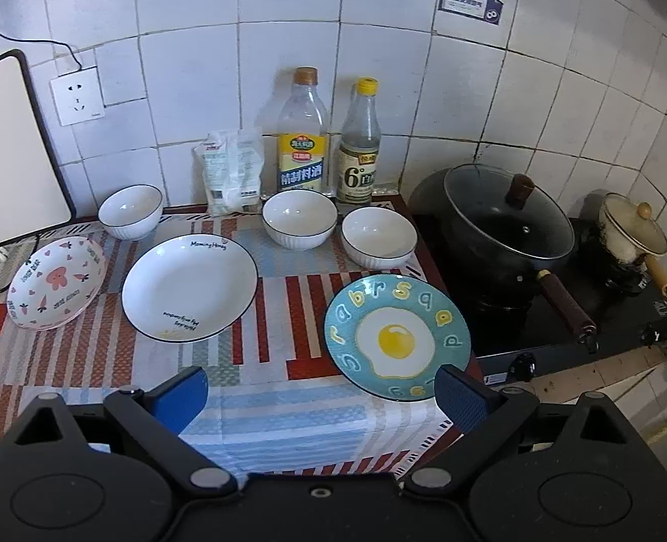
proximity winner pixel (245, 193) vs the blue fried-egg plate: blue fried-egg plate
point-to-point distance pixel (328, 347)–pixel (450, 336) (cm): 17
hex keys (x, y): Can't see any hex keys
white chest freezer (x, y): White chest freezer not found
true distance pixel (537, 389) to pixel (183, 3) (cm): 88
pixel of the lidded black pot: (510, 224)
